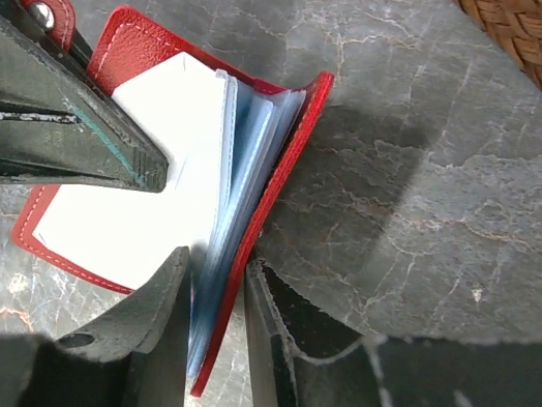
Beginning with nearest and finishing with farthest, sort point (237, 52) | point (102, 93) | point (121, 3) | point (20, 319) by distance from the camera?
point (102, 93)
point (237, 52)
point (121, 3)
point (20, 319)

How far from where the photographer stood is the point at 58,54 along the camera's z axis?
0.131m

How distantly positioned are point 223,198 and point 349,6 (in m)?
0.097

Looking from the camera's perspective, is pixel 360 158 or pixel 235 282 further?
pixel 360 158

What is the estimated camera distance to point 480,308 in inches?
5.92

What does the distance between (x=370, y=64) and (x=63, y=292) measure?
199mm

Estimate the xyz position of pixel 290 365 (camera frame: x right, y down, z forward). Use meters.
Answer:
(0.002, 0.018, 0.050)

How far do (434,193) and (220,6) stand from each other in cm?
12.5

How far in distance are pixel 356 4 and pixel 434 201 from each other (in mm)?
80

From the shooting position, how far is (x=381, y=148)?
0.168m

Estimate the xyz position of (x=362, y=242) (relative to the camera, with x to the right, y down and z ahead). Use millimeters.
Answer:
(33, 14, 169)

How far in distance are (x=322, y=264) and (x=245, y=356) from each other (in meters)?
0.052

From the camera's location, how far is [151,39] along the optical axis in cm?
13.5

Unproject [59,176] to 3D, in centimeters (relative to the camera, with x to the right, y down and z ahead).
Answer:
(-7.3, -0.9, 14.6)

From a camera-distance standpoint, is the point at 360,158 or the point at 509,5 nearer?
the point at 509,5

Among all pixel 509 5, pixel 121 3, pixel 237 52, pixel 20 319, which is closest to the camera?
pixel 509 5

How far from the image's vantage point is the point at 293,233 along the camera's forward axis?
0.181 metres

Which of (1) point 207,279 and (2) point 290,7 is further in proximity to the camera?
(2) point 290,7

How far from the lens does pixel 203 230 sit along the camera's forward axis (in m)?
0.138

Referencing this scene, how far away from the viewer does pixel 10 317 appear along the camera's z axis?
0.870 ft

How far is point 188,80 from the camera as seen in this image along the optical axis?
0.453 ft

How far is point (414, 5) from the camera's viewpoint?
0.541 feet
